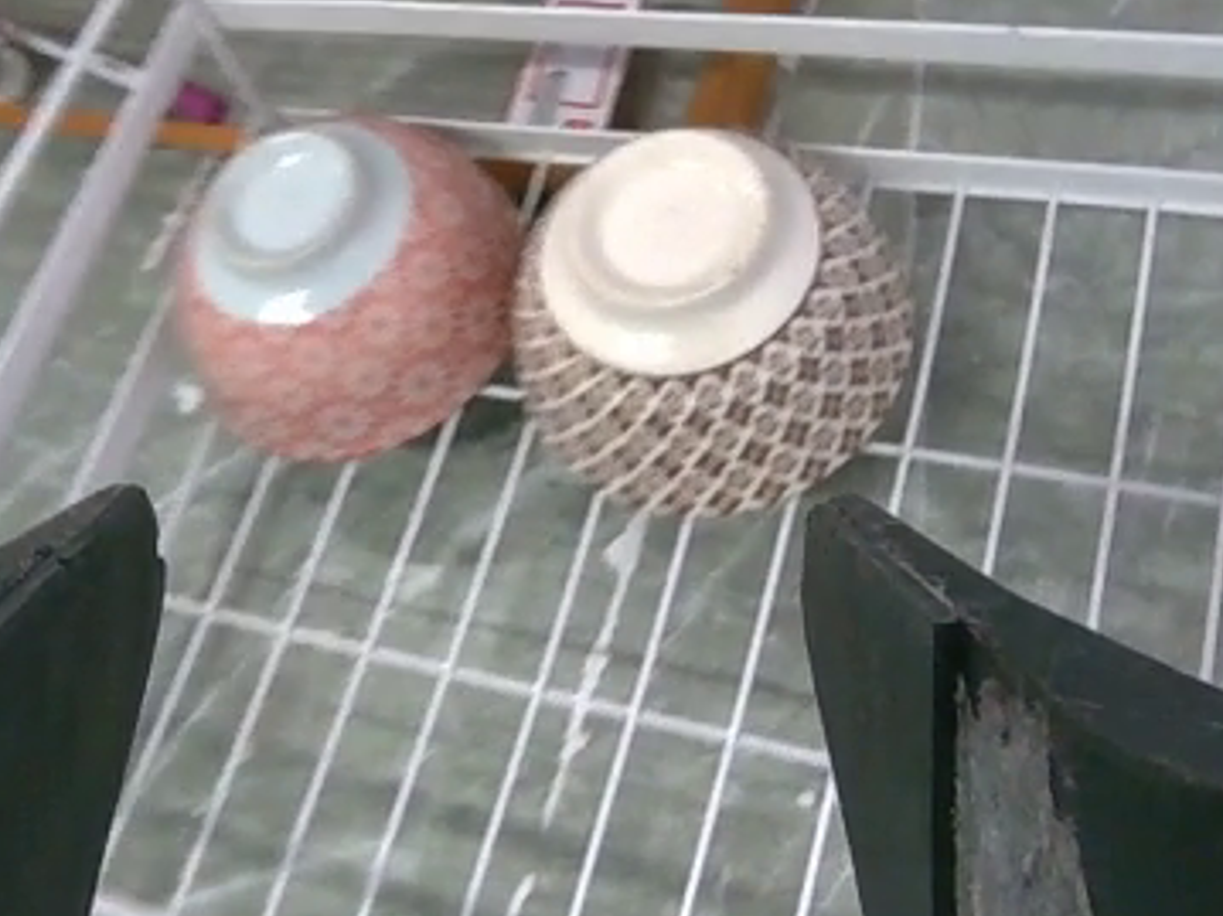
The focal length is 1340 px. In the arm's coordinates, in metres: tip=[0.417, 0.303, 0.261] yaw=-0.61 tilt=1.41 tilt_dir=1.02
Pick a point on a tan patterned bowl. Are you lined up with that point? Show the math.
Tan patterned bowl: pixel (713, 308)
Going straight down, the gripper lands at: (797, 863)
Offset right in the picture ≈ 0.002 m
Offset up in the picture ≈ 0.116 m
Picture right, in the arm's axes = (cos(yaw), sin(yaw)) = (cos(-0.61), sin(-0.61)) = (0.820, -0.573)
Picture up, in the arm's axes = (-sin(yaw), cos(yaw)) = (0.573, 0.820)
Move = offset right * picture right + offset up * picture up = 0.002 * (0.820, -0.573) + 0.116 * (0.573, 0.820) = (0.068, 0.094) m
New position = tip + move = (0.417, 0.303) + (0.068, 0.094) = (0.485, 0.397) m
Distance to move = sqrt(0.068^2 + 0.094^2) = 0.116 m
Lined up (within 0.02 m)? 0.116 >= 0.02, so no
